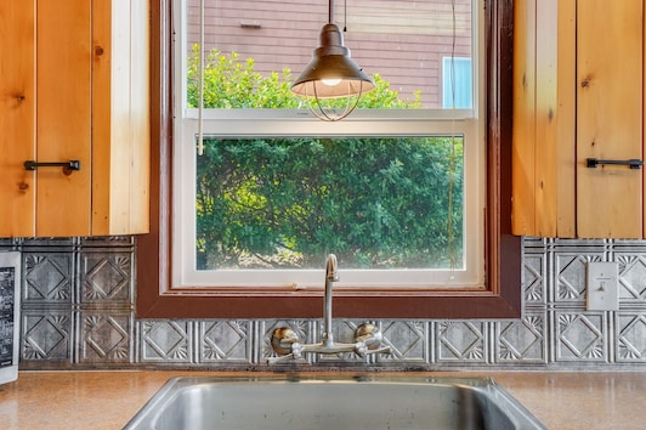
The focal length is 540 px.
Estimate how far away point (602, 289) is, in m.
1.561
